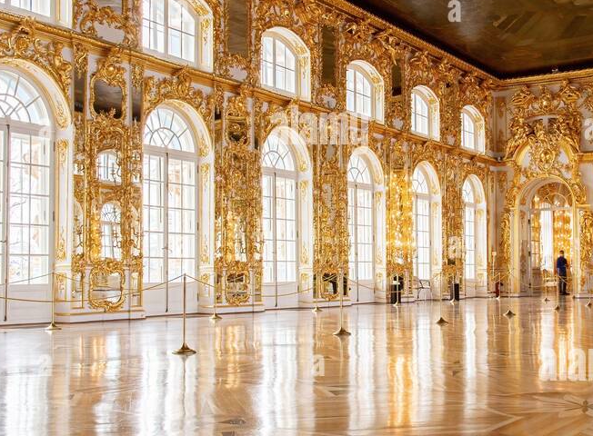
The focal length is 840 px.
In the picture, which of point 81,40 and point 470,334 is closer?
point 470,334

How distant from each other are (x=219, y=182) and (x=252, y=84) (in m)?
2.47

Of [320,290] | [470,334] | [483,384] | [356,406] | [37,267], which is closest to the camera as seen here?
[356,406]

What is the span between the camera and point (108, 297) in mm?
15056

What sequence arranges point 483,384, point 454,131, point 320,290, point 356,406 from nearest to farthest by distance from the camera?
point 356,406 < point 483,384 < point 320,290 < point 454,131

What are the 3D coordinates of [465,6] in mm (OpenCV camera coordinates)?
(4735, -5931, 23057)

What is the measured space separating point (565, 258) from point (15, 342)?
2173 centimetres

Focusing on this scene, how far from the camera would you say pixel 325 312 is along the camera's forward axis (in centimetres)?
1902

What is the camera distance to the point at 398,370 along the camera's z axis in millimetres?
7567

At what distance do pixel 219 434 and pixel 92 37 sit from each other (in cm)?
1156

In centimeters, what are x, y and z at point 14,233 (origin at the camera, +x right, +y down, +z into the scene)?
(-466, 25, 1399)

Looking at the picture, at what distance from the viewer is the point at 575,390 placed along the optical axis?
6247mm

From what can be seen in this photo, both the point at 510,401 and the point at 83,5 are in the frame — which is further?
the point at 83,5

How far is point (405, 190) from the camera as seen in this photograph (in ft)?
79.5

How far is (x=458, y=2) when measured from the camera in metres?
22.6

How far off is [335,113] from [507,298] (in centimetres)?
998

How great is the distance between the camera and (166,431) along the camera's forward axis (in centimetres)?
474

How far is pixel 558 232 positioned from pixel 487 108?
5.14m

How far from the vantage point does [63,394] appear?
241 inches

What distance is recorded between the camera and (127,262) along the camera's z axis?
1545cm

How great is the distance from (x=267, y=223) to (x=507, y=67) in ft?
46.6

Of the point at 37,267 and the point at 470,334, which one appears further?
the point at 37,267

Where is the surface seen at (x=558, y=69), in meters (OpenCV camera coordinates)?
(9.31, -5.27, 29.17)
